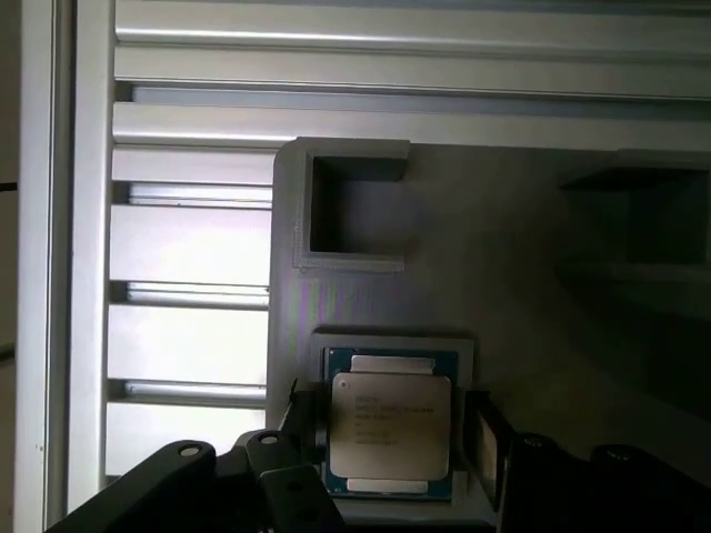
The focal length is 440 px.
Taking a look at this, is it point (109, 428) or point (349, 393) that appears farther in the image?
point (109, 428)

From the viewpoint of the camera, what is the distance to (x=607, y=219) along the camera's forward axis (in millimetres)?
164

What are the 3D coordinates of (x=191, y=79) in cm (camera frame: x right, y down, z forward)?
(-6.5, -7.5, 17.1)

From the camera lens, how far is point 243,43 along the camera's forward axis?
0.563ft

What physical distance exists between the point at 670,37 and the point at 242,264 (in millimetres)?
188

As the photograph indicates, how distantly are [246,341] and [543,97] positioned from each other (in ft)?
0.49

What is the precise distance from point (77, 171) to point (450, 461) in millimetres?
181

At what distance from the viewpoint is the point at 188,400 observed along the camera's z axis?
0.581 ft

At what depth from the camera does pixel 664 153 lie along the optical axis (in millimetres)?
128

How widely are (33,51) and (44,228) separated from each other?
0.226 feet

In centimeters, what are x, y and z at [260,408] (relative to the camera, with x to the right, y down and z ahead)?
(-3.8, 5.4, 17.5)

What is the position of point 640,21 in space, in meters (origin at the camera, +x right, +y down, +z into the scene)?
(0.109, -0.096, 0.167)

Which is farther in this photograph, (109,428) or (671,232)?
(109,428)

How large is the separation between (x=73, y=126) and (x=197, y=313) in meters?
0.09

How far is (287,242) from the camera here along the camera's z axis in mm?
165

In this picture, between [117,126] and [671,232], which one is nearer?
[671,232]

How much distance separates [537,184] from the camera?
0.538 feet

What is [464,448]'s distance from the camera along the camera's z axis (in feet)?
0.51

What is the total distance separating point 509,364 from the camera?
0.545 ft

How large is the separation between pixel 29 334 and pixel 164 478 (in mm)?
127

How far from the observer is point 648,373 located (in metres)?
0.17
